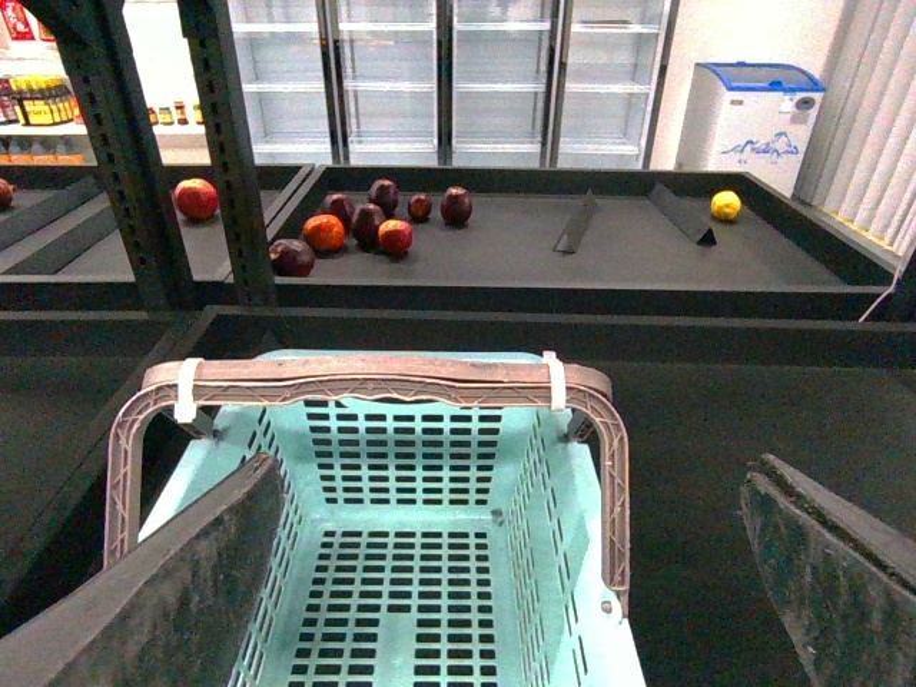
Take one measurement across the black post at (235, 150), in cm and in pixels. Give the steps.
True span ~ 5.6 cm
Edges: (210, 155), (251, 147)
Apparent span = sqrt((251 - 210)**2 + (155 - 147)**2) = 42 px
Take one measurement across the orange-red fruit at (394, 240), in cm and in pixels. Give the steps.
True span ~ 7.4 cm
Edges: (392, 254), (398, 221)
Apparent span = sqrt((398 - 392)**2 + (254 - 221)**2) = 34 px
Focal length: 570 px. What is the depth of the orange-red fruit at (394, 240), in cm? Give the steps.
Depth = focal length * true span / apparent span = 570 * 7.4 / 34 = 124.1 cm
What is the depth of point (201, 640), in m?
0.077
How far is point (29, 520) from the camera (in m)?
0.543
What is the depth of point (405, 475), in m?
0.568
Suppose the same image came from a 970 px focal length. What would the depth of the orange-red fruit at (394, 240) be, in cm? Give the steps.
Depth = focal length * true span / apparent span = 970 * 7.4 / 34 = 211.1 cm
